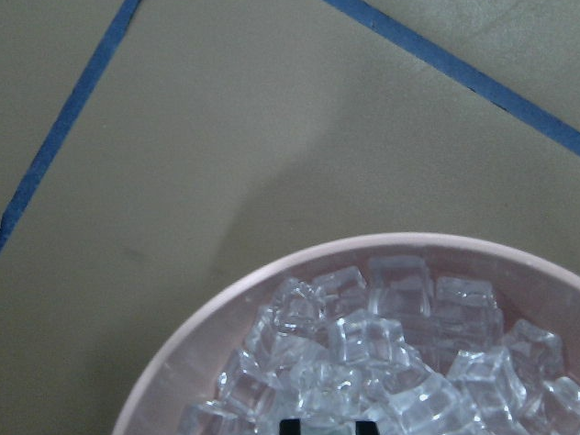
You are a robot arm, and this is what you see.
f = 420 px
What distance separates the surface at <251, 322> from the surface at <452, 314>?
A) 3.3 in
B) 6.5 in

A) 3.3 in

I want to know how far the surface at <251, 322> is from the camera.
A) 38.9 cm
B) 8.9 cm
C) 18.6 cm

C) 18.6 cm

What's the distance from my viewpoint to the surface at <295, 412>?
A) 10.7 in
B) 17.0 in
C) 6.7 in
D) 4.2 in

C) 6.7 in

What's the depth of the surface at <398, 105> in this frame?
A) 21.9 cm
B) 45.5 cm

A) 21.9 cm

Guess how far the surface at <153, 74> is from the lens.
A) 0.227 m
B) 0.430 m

A) 0.227 m

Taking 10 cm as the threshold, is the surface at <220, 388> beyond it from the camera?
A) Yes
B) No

A) Yes

